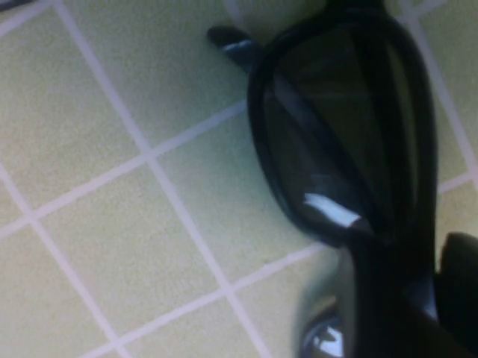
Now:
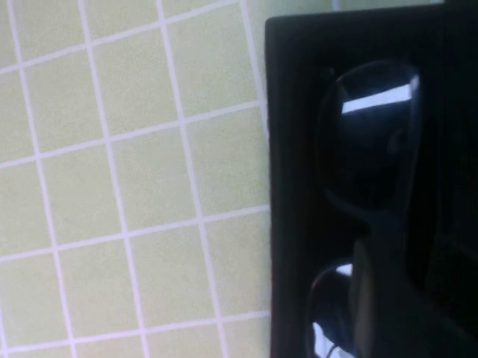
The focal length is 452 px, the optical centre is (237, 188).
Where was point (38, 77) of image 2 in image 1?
out of view
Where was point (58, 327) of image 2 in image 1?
out of view
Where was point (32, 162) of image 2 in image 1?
out of view
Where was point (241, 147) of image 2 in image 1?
out of view
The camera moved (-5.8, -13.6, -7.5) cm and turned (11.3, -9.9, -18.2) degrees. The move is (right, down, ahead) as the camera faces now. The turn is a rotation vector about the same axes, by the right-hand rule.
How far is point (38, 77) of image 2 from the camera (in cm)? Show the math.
In image 1: out of view, so can't triangulate
Estimated depth ≈ 23.4 cm
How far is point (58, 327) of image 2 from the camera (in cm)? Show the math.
In image 1: out of view, so can't triangulate
Estimated depth ≈ 23.2 cm
